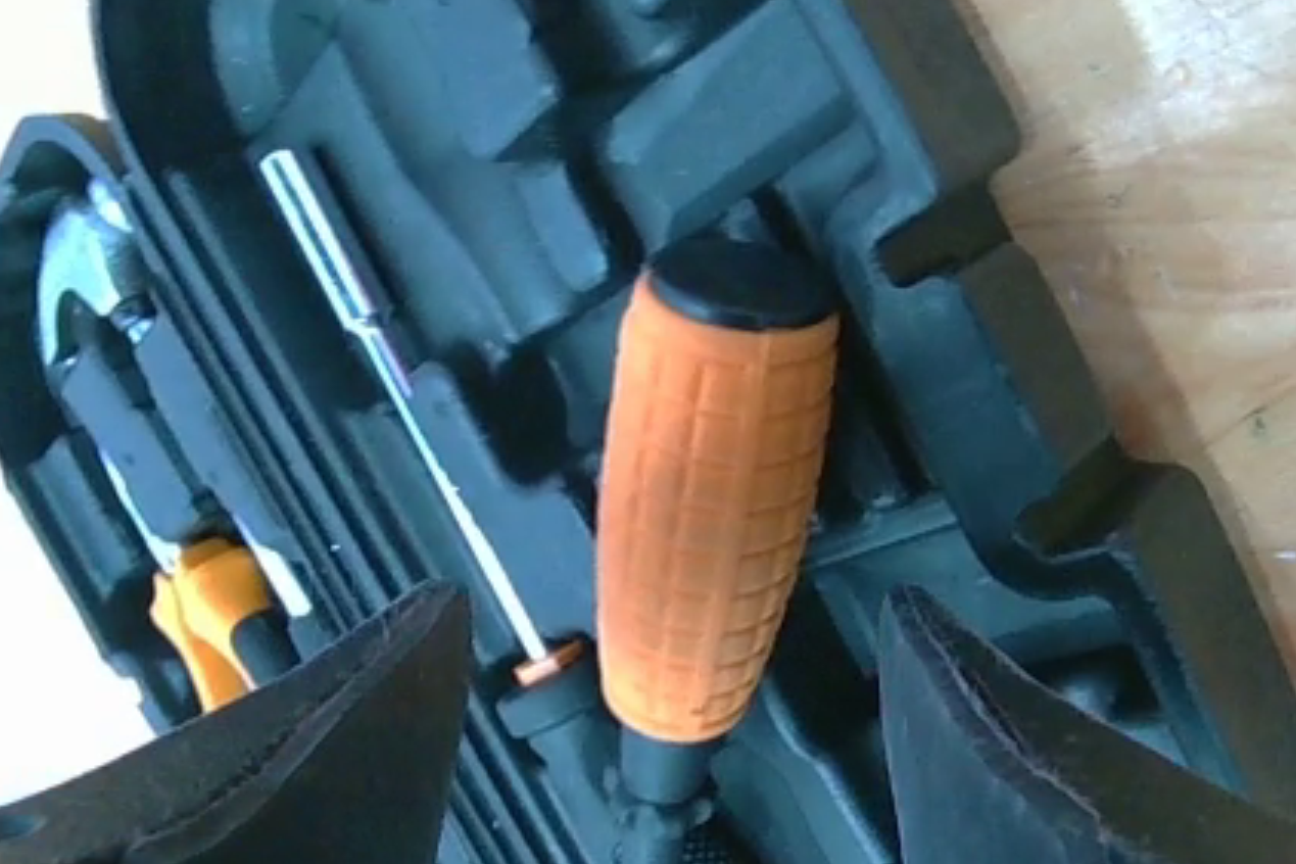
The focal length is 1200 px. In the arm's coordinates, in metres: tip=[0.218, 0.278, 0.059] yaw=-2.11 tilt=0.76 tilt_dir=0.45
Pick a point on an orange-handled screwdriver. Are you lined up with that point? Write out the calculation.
Orange-handled screwdriver: at (721, 396)
Where the gripper would land if lowered vertically: (671, 620)
Gap right in the picture ~ 0.007 m
Gap up in the picture ~ 0.032 m
Picture right, in the arm's axes = (cos(yaw), sin(yaw)) = (cos(-2.11), sin(-2.11)) = (-0.513, -0.858)
Picture up, in the arm's axes = (-sin(yaw), cos(yaw)) = (0.858, -0.513)
Move = gap right * picture right + gap up * picture up = 0.007 * (-0.513, -0.858) + 0.032 * (0.858, -0.513) = (0.024, -0.022) m
New position = tip + move = (0.218, 0.278) + (0.024, -0.022) = (0.242, 0.256) m
Length of the move = sqrt(0.024**2 + (-0.022)**2) = 0.033 m
Lined up (within 0.02 m)? 0.033 >= 0.02, so no
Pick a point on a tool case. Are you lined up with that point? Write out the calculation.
Tool case: at (580, 4)
Where the gripper would land if lowered vertically: (671, 620)
Gap right in the picture ~ -0.037 m
Gap up in the picture ~ 0.068 m
Picture right, in the arm's axes = (cos(yaw), sin(yaw)) = (cos(-2.11), sin(-2.11)) = (-0.513, -0.858)
Picture up, in the arm's axes = (-sin(yaw), cos(yaw)) = (0.858, -0.513)
Move = gap right * picture right + gap up * picture up = -0.037 * (-0.513, -0.858) + 0.068 * (0.858, -0.513) = (0.077, -0.003) m
New position = tip + move = (0.218, 0.278) + (0.077, -0.003) = (0.295, 0.275) m
Length of the move = sqrt(0.077**2 + (-0.003)**2) = 0.077 m
Lined up (within 0.02 m)? 0.077 >= 0.02, so no
